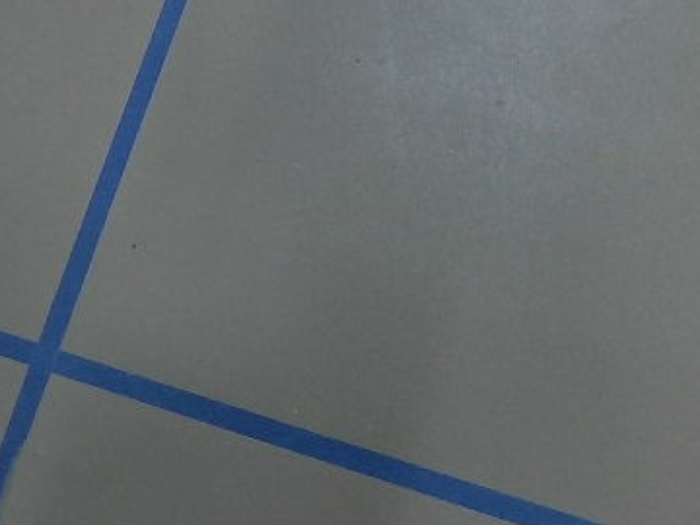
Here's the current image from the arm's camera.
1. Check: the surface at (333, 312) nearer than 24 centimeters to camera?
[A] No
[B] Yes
A
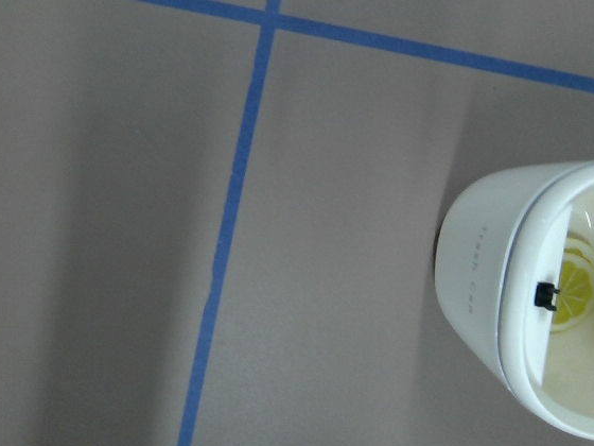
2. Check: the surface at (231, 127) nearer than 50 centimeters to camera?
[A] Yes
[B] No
A
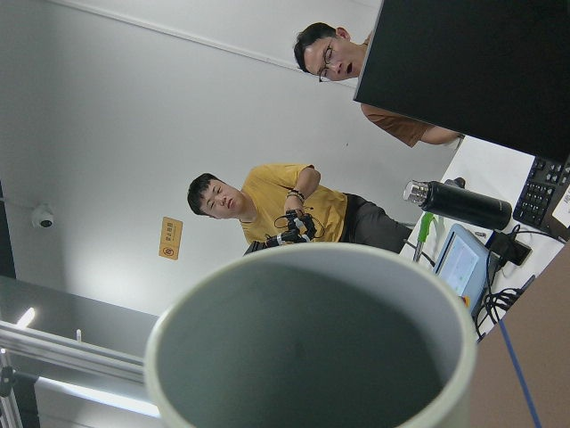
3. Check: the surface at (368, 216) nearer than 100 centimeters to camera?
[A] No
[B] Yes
A
